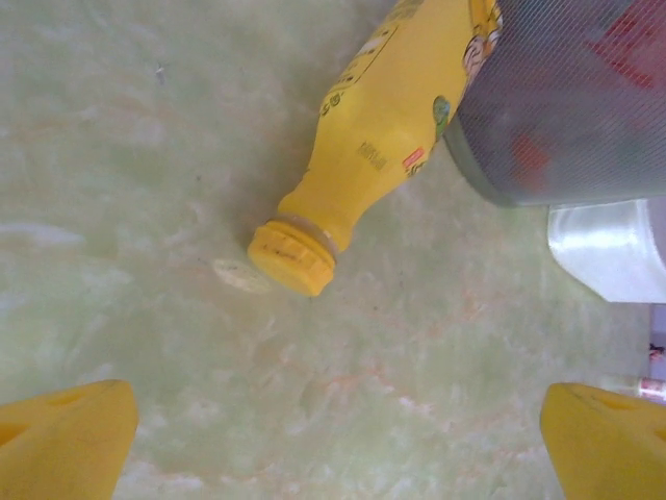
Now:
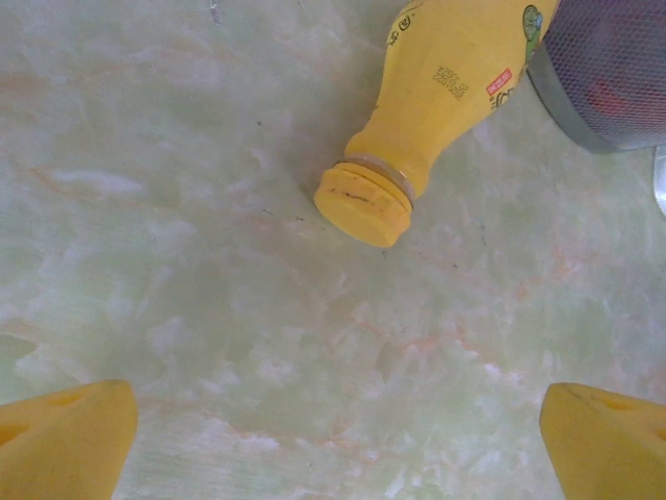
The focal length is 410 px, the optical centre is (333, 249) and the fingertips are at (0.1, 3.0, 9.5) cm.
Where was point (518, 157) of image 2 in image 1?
[434, 210]
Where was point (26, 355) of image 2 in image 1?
out of view
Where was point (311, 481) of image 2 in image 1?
out of view
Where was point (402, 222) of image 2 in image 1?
[325, 276]
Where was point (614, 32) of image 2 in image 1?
[516, 115]
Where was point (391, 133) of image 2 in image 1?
[319, 197]
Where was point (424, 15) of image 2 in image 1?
[350, 97]
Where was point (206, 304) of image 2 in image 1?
[138, 350]
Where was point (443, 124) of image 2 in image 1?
[365, 191]
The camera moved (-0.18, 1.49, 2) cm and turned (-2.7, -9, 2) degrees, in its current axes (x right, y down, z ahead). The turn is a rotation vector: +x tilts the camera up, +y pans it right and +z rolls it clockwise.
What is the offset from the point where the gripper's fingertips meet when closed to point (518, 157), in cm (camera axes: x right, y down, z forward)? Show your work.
Match in image 1: (434, 210)
Lens distortion: small
Without the rotation = (434, 210) rotated by (2.7, 9, -2) degrees = (505, 183)
Parallax in y = 183 - 157 = 26 px
Pixels from centre = 183 - 249 = -66 px
Depth = (focal length · move down - pixels from centre · move ahead) / parallax = (410 · 1.49 - (-66) · 2) / 26 = (610.9 - (-132)) / 26 = 742.9 / 26 = 28.6 cm
Right of the camera ≈ 13.1 cm
Down from the camera ≈ -6.5 cm
Offset = (right, down, depth) - fingertips = (13.1, -6.5, 28.6) - (0.1, 3.0, 9.5) = (13.0, -9.5, 19.1) cm
Between the fingers? no
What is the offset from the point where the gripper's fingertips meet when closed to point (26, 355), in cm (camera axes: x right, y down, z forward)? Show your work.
Match in image 1: out of view, so can't triangulate
Estimated depth ≈ 13.7 cm
Right of the camera ≈ -10.4 cm
Down from the camera ≈ 3.6 cm
Offset = (right, down, depth) - fingertips = (-10.4, 3.6, 13.7) - (0.1, 3.0, 9.5) = (-10.5, 0.6, 4.2) cm
Between the fingers? no
